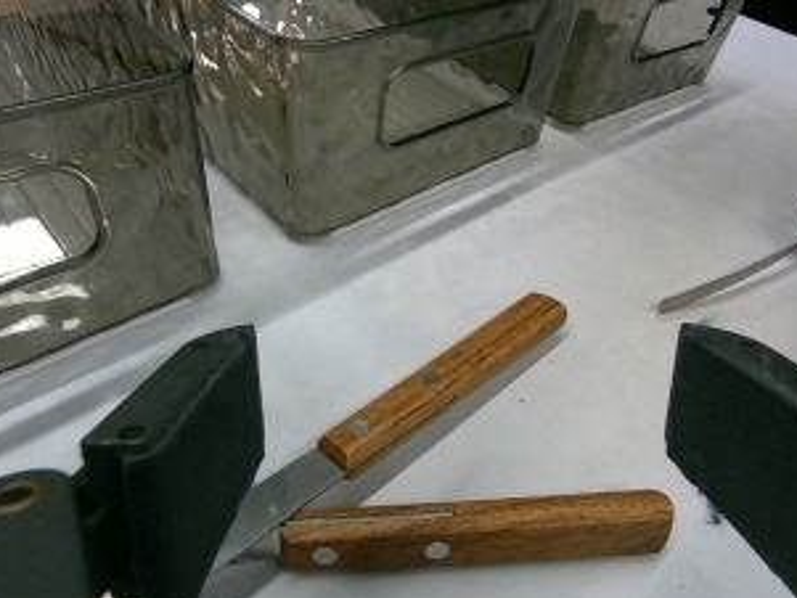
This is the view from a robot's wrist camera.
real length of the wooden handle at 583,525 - 9.6 cm.
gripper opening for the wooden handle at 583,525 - 1.4 cm.
